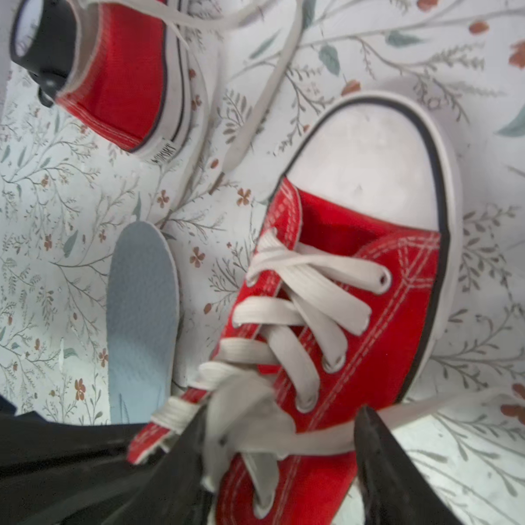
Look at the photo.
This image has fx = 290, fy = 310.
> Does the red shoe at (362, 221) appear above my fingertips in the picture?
yes
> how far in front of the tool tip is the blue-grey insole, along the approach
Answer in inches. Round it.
5
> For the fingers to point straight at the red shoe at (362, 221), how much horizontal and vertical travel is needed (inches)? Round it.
1 to the right, 2 up
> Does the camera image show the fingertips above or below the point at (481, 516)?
above
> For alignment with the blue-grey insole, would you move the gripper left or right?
left
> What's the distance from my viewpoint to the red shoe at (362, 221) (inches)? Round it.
5
